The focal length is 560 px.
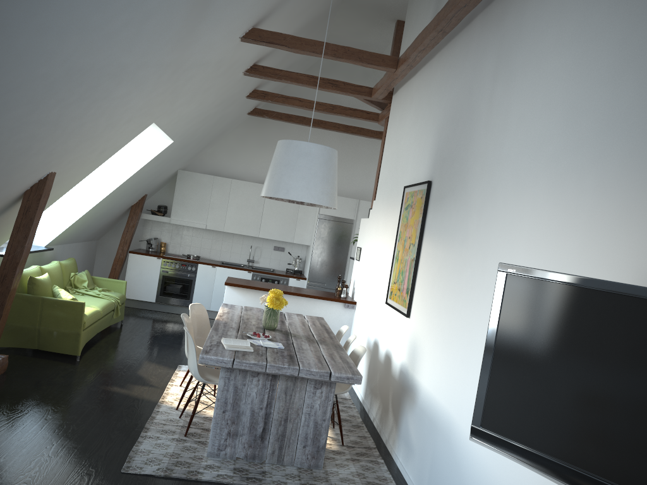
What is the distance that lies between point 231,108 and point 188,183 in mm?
1757

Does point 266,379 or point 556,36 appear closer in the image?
point 556,36

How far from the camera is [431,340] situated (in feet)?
13.6

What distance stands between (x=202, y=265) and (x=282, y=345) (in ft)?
16.6

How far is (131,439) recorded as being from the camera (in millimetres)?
4114

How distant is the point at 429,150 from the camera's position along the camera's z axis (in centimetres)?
500

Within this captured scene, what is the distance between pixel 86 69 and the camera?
12.3 ft

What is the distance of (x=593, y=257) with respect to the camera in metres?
2.34

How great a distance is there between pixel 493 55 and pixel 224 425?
3.20 meters

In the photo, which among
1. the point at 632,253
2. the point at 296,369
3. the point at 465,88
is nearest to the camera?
the point at 632,253

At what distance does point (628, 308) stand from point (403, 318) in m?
3.37

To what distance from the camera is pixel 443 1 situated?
533 centimetres

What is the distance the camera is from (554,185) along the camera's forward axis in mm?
2750

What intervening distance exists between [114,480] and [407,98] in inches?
183

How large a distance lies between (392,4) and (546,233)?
538cm

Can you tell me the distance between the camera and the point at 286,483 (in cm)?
380

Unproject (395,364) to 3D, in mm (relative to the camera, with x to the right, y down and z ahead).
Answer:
(641, 1083, 4964)

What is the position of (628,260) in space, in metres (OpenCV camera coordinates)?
(1.16, 0.07, 2.12)

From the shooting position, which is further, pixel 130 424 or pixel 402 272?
pixel 402 272

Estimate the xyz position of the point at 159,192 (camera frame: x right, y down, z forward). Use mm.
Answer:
(-2866, -867, 9795)

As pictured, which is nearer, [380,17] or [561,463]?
[561,463]

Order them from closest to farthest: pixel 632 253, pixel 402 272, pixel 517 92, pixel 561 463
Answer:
pixel 561 463 → pixel 632 253 → pixel 517 92 → pixel 402 272

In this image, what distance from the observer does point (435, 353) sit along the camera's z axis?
4.03 meters
